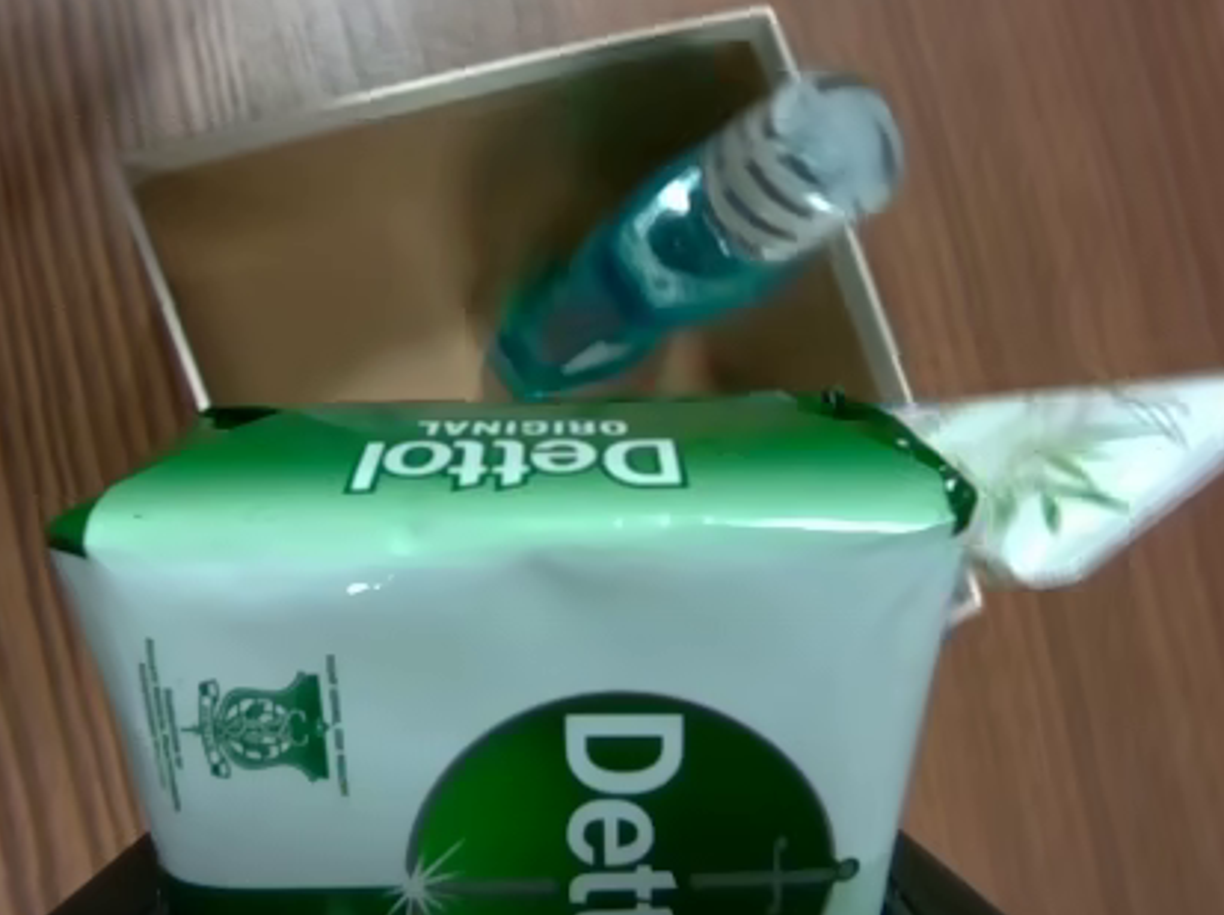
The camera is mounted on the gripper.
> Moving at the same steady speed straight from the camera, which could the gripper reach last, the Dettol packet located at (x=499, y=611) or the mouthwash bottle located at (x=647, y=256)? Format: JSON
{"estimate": "the mouthwash bottle"}
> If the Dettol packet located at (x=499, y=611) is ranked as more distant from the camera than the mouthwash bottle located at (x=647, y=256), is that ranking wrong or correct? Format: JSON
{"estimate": "wrong"}
